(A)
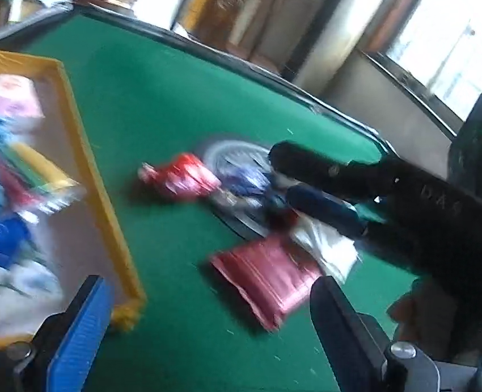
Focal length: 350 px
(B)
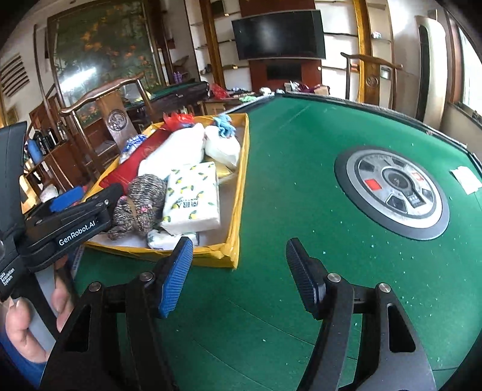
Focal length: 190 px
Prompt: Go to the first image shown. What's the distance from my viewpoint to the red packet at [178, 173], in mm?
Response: 325 mm.

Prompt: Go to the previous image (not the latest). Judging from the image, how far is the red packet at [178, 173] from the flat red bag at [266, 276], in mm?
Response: 125 mm.

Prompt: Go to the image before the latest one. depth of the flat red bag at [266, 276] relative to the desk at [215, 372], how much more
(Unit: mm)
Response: 57 mm.

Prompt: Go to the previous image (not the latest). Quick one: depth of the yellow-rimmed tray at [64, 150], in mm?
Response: 273 mm.

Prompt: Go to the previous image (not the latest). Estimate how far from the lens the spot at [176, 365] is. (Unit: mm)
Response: 221 mm.

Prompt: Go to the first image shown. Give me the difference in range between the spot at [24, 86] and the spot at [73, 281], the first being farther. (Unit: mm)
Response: 97 mm.

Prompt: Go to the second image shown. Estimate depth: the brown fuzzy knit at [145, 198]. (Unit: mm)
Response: 166 mm.

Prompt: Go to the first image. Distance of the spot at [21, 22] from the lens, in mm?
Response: 443 mm.

